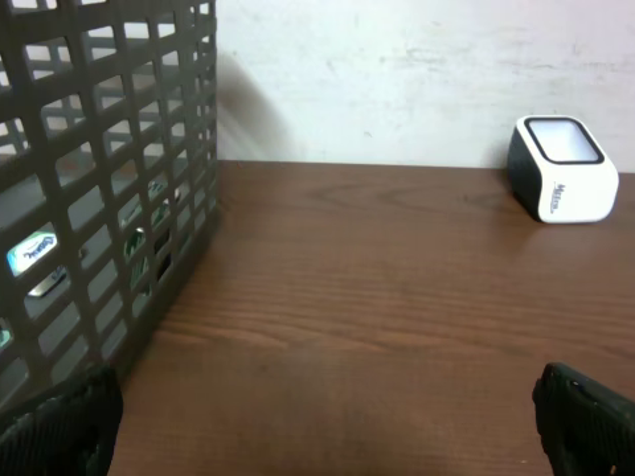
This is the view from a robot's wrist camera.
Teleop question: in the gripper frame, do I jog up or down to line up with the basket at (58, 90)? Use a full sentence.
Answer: To aim directly at the basket at (58, 90), the end effector must shift, in its own frame, up.
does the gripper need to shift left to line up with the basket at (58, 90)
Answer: yep
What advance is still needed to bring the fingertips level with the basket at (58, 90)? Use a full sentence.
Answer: Along the gripper's pointing direction, the basket at (58, 90) lies ahead of the fingertips by 11.2 cm.
